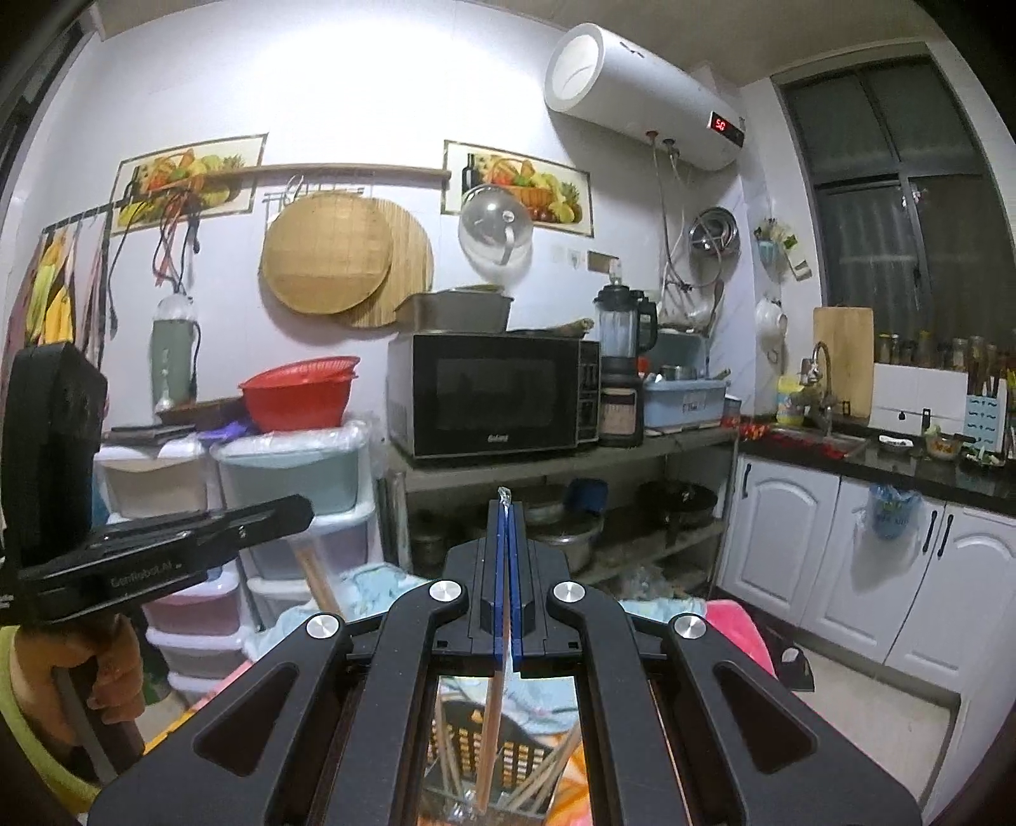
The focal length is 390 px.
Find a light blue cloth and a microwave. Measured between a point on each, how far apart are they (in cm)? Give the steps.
Light blue cloth: at (545, 706), depth ≈ 40.1 cm
Microwave: at (463, 394), depth ≈ 81.4 cm
Difference across the image ≈ 44.4 cm
Depth difference = 81.4 - 40.1 = 41.3 cm
Distance = √(difference across the image² + depth difference²) = √(44.4² + 41.3²) = 60.6 cm
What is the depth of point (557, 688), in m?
0.43
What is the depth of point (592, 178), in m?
1.31
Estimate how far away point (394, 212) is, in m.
1.01
